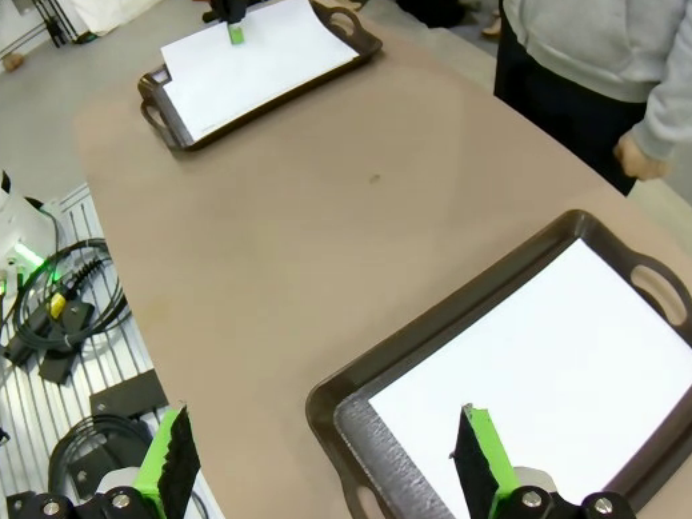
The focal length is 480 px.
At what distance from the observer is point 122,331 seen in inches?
28.47

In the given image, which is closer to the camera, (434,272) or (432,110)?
(434,272)

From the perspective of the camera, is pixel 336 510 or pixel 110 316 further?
pixel 110 316

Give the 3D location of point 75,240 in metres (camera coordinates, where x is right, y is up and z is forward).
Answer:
(-0.537, 0.041, 0.854)

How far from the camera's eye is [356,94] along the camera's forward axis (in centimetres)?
72.5

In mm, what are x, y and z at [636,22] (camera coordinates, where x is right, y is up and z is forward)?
(400, 327, 518)

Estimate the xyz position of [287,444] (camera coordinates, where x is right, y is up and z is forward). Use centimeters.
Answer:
(-5.7, -18.4, 45.1)

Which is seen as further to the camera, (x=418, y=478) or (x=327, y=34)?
(x=327, y=34)

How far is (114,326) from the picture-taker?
72.9 centimetres

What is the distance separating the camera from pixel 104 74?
2.656 m

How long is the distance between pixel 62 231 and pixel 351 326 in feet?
2.294

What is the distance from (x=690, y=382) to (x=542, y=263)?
0.709 ft

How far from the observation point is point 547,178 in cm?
58.2

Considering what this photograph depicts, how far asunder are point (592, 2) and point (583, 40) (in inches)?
2.73

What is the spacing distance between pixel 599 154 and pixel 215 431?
757mm

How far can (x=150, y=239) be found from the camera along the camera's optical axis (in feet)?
2.060

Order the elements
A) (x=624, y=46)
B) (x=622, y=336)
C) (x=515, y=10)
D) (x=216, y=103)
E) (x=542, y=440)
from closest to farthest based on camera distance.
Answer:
(x=542, y=440) < (x=622, y=336) < (x=624, y=46) < (x=515, y=10) < (x=216, y=103)

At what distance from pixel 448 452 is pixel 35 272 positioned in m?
0.788

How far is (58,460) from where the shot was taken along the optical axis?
23.60 inches

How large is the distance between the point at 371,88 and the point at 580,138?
37.8 centimetres

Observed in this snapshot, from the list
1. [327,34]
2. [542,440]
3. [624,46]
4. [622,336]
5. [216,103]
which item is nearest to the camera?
[542,440]

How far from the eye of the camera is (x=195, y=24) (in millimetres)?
2779

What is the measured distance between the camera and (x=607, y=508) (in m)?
0.083
